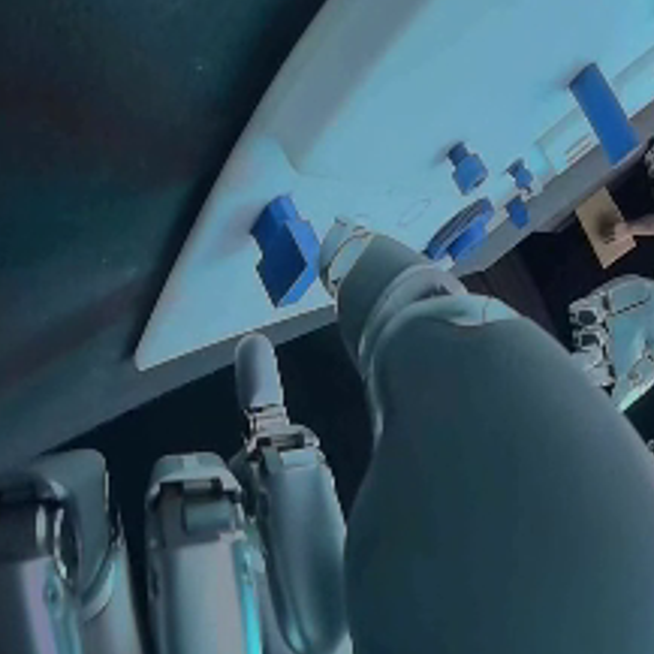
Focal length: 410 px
How far back from the lens is the point at (x=52, y=339)?
a) 13.0 cm
b) 29.9 cm
c) 19.7 cm
d) 45.3 cm
a)
How long would a straight line from the point at (x=212, y=82) to the point at (x=423, y=242) be?
a) 13.5 cm
b) 22.3 cm
b)
Please determine how far apart the point at (x=128, y=230) and the point at (x=52, y=260) are.
2.4 cm
Tell me the distance between the camera and the point at (x=423, y=242).
a) 59.3 cm
b) 14.6 cm
c) 29.5 cm
c)
Pick the farther one: the point at (x=52, y=260) or the point at (x=239, y=233).
a) the point at (x=239, y=233)
b) the point at (x=52, y=260)
a)
How far is the point at (x=212, y=82) from me, looking through this camera?
a) 18.6 cm
b) 36.5 cm
c) 9.5 cm
c)
So how far away from us is the point at (x=103, y=155) in this picture?
a) 18.7 cm
b) 4.4 cm
c) 9.0 cm
c)
